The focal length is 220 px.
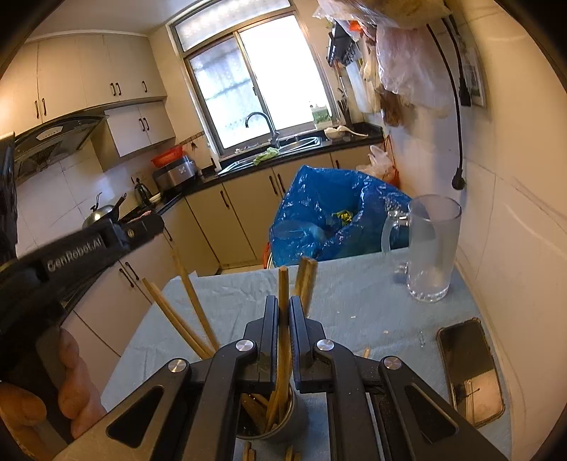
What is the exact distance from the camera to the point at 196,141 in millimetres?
1757

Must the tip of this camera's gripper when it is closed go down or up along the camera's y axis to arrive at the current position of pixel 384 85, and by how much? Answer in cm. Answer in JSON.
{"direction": "up", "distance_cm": 42.1}

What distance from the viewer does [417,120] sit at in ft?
1.70

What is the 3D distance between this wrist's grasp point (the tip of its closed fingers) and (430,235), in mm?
221

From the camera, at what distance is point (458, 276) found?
287 millimetres

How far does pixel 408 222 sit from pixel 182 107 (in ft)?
6.91

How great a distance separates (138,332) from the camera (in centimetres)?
41.9

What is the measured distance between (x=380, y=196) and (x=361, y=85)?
0.96 m

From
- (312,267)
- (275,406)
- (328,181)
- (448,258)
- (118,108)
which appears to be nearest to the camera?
(312,267)

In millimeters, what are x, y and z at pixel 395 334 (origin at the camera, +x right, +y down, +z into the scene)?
(166, 128, 261)

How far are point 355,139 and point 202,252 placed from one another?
1354 mm

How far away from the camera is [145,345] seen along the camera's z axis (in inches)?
14.91

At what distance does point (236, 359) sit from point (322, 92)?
1929 mm

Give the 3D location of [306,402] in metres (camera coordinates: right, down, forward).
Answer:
(0.034, 0.201, 0.224)

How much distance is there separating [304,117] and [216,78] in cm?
91.7

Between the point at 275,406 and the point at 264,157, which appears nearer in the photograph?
the point at 275,406

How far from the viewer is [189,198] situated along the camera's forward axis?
149.9 cm

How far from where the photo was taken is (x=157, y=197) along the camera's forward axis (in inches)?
60.30

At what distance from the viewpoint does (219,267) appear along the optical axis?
6.038 ft

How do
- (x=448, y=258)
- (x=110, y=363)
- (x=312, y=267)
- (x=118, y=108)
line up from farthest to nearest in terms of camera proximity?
1. (x=118, y=108)
2. (x=110, y=363)
3. (x=448, y=258)
4. (x=312, y=267)

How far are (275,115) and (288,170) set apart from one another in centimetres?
75.9

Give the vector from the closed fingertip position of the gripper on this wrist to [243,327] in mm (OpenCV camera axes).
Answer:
(-65, 110, 236)

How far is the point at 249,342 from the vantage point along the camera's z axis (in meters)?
0.08

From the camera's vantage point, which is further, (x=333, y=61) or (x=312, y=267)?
(x=333, y=61)

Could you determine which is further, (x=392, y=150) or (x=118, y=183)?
(x=118, y=183)

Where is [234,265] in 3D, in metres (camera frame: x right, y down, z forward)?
(-0.385, 0.169, 1.834)

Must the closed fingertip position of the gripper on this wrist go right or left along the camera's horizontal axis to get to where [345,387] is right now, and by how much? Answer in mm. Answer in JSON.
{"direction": "right", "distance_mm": 19}
